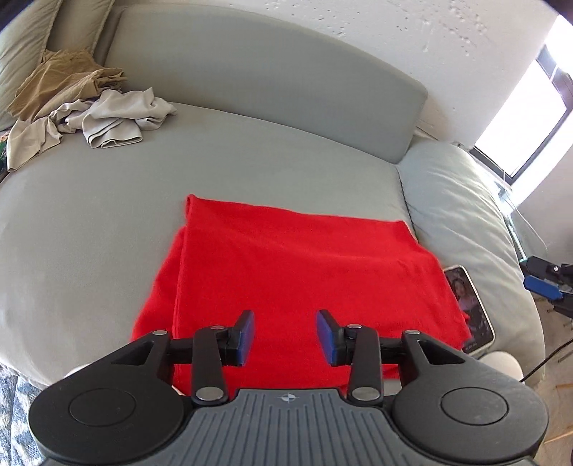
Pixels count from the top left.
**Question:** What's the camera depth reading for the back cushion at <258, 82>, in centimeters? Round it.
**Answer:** 54 cm

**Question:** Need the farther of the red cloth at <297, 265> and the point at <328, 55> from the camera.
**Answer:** the point at <328, 55>

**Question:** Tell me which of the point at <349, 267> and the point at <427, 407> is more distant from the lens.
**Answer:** the point at <349, 267>

